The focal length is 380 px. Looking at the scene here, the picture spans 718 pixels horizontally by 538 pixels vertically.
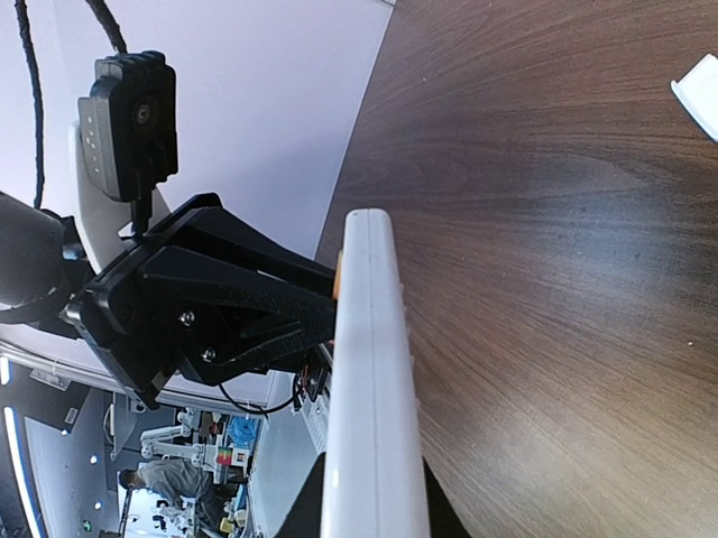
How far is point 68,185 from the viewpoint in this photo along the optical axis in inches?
23.76

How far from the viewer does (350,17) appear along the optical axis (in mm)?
725

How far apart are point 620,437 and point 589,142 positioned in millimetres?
179

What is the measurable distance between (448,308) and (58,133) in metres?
0.806

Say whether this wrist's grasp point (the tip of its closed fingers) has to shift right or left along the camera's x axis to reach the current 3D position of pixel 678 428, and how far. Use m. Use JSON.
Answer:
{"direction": "right", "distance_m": 0.144}

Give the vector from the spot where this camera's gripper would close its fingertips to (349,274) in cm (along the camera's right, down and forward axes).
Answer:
(-0.6, -5.3, 0.8)

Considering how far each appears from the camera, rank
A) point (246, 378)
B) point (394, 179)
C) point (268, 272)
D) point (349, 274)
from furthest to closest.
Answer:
point (246, 378) → point (394, 179) → point (268, 272) → point (349, 274)

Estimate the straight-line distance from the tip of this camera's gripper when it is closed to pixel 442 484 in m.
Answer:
0.215

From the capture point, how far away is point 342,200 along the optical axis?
671 millimetres

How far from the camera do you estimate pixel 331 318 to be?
5.28 inches

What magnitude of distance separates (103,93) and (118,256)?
0.077 m

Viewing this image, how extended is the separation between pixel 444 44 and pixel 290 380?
63.0 cm

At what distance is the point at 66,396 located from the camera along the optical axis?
2.344 feet

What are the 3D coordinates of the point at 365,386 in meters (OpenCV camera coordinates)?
(0.000, 0.022, 0.068)

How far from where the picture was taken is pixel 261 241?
153 mm

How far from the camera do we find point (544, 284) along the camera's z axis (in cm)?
22.7

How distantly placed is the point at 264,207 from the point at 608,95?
65.6 cm

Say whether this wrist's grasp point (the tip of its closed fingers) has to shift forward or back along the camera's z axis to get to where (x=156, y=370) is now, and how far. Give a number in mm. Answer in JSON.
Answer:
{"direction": "forward", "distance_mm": 55}

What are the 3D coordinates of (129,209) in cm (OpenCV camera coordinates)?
(-10.4, -2.5, 14.5)

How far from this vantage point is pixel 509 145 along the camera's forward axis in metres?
0.287

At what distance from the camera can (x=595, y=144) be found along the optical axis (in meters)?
0.206

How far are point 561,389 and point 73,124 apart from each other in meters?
0.272

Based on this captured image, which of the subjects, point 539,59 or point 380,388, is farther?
point 539,59

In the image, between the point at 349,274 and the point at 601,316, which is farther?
the point at 601,316

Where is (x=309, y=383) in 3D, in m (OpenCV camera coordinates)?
(-0.087, 0.184, 0.574)

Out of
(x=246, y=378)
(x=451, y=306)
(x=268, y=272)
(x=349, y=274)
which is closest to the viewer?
(x=349, y=274)
